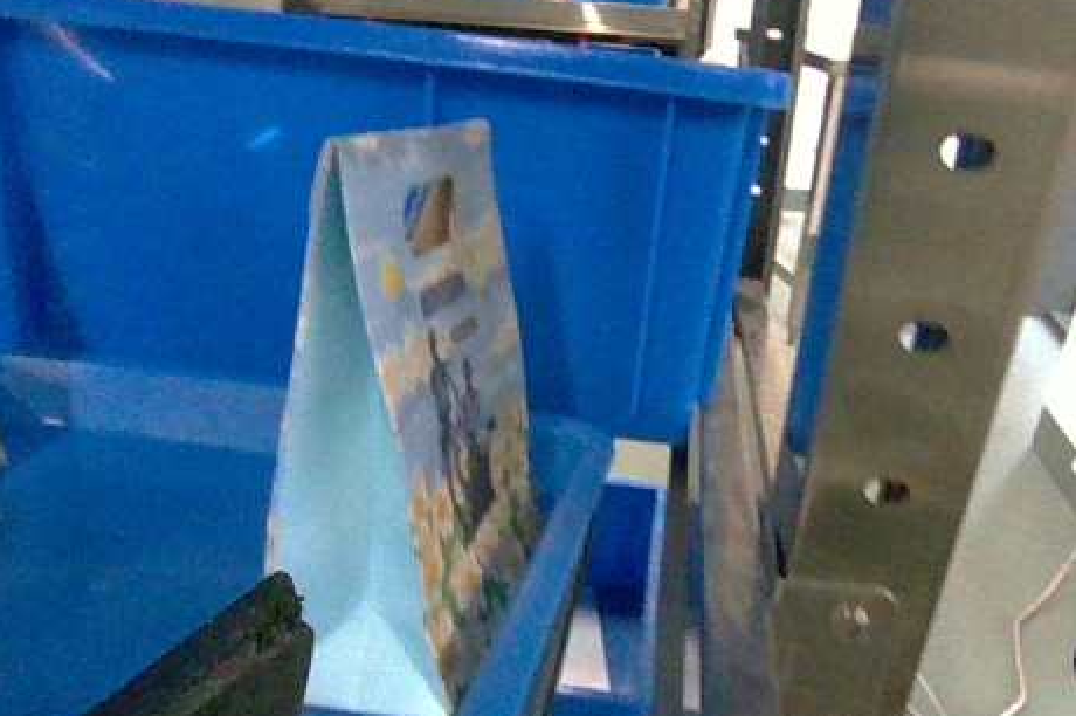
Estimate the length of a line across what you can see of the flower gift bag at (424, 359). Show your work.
Real size ≈ 17.3 cm
Opposite edges: (378, 712), (456, 126)
Apparent size = sqrt((456 - 378)^2 + (712 - 126)^2) = 591 px
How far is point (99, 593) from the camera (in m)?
0.32
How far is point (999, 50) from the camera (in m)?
0.21
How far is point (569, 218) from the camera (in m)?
0.40
